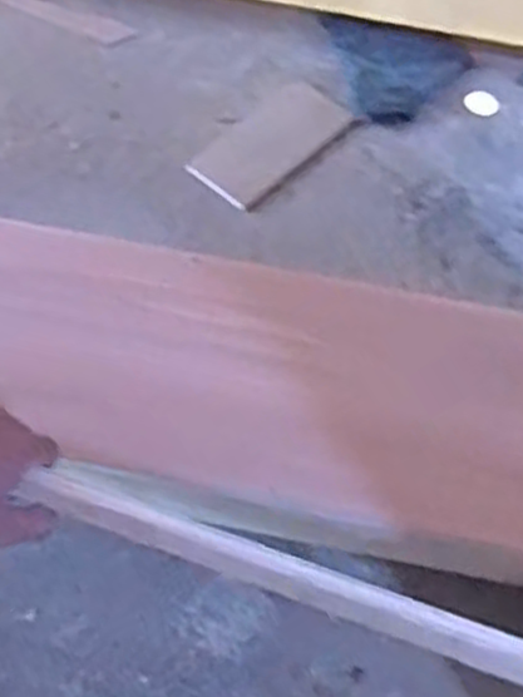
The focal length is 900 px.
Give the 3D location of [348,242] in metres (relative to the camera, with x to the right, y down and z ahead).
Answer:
(0.105, -0.127, 1.105)

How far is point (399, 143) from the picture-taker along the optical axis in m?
1.180

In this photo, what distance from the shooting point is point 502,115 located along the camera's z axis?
120.8 centimetres

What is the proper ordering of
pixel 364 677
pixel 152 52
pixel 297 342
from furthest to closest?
pixel 152 52, pixel 297 342, pixel 364 677

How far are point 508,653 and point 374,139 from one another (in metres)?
0.778

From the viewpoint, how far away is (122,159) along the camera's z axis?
1170 mm

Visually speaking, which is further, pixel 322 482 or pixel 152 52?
pixel 152 52

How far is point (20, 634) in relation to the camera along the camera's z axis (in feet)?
2.752

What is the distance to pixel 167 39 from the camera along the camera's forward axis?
128.5 cm

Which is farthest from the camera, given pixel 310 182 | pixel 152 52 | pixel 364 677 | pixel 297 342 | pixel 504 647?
pixel 152 52

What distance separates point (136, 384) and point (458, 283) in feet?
1.338

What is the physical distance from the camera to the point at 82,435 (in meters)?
0.899

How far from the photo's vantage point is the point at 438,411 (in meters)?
0.888

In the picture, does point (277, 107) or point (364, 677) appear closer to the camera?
point (364, 677)

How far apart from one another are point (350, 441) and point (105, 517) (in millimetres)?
312

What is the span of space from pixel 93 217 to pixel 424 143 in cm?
43.0

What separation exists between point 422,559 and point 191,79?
0.732m

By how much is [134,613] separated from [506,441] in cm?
39.4

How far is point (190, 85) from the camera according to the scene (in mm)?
1240

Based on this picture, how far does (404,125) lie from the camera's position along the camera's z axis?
1197mm

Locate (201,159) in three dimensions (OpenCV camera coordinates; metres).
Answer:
(-0.077, -0.241, 1.175)

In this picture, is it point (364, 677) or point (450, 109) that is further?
point (450, 109)

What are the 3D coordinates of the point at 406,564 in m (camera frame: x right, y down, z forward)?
(0.141, 0.209, 0.862)
